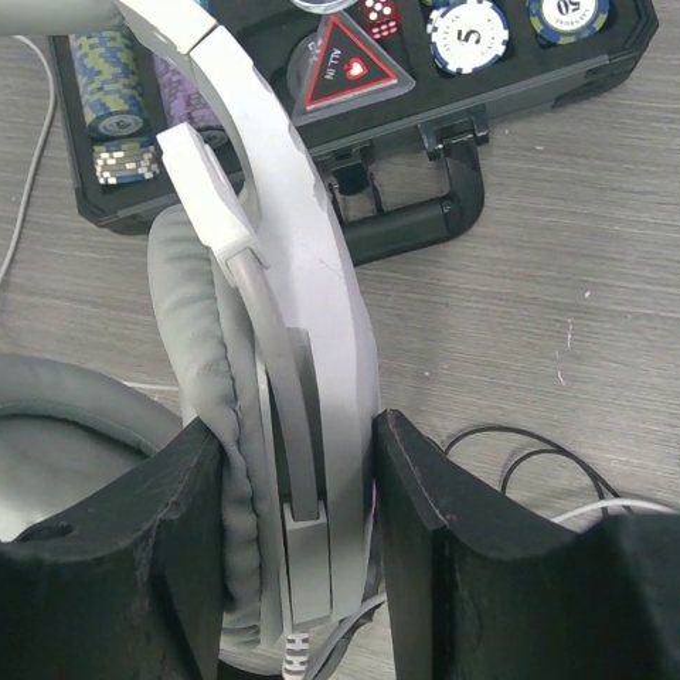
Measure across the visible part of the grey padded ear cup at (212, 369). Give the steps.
True span ≈ 8.5 cm
Edge pixels: (179, 207), (260, 599)
Apparent span = √((260 − 179)² + (599 − 207)²) = 400 px
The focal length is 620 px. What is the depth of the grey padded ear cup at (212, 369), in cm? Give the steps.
Depth = focal length × true span ÷ apparent span = 620 × 8.5 ÷ 400 = 13.2 cm
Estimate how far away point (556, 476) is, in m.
0.36
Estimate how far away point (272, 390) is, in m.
0.12
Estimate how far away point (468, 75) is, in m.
0.32
